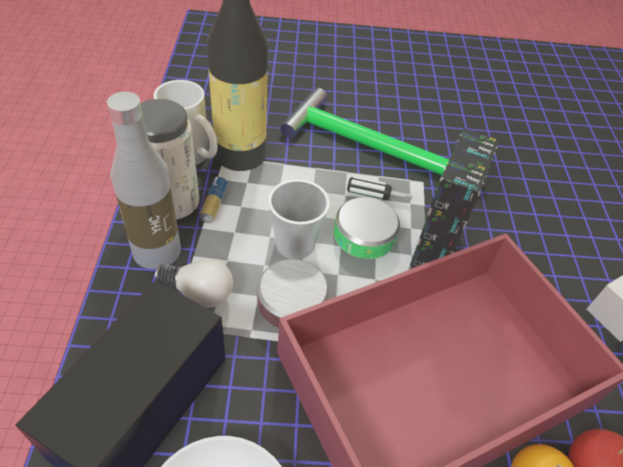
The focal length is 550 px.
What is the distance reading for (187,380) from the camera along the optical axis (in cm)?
53.5

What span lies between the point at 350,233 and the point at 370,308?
0.11 m

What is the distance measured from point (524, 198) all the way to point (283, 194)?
372 millimetres

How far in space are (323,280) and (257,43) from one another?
298 mm

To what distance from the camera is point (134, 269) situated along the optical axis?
0.68m

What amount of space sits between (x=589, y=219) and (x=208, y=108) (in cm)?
60.9

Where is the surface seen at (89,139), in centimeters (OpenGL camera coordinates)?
(-84.3, 35.7, -208.8)

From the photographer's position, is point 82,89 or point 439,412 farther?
point 82,89

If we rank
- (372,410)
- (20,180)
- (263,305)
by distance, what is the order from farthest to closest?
(20,180) → (263,305) → (372,410)

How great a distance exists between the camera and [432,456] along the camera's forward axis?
0.56 meters

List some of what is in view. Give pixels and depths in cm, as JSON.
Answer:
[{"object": "screwdriver", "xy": [374, 189], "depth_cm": 77.3}, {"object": "can", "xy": [290, 289], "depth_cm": 63.6}, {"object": "cup", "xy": [297, 208], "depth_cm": 71.3}, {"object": "box", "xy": [455, 197], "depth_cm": 58.7}]

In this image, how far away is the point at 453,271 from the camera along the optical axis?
2.175 ft

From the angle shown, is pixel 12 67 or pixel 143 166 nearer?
pixel 143 166

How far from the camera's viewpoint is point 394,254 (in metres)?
0.73

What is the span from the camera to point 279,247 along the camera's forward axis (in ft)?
2.31

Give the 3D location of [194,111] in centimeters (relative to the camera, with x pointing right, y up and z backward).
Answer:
(-15.8, 16.4, -73.9)

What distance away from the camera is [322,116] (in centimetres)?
86.5

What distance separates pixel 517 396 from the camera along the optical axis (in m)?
0.61
